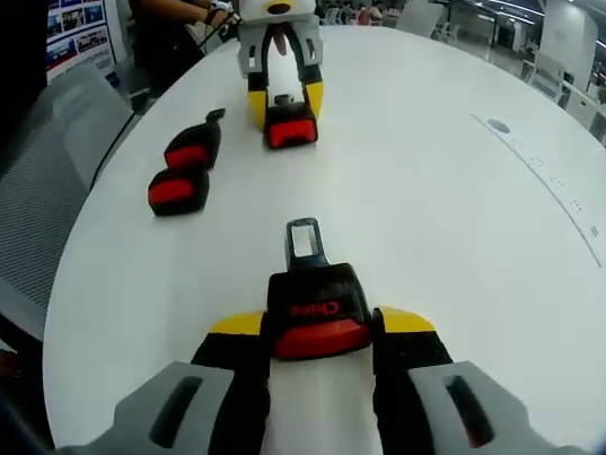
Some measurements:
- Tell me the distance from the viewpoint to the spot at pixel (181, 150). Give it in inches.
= 7.9
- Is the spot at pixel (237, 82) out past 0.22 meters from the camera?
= Yep
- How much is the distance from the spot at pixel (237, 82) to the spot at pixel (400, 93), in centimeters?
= 32.5
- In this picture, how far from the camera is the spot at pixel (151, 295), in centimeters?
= 14.0
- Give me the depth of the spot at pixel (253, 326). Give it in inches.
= 3.6
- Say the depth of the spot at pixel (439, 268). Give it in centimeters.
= 13.7
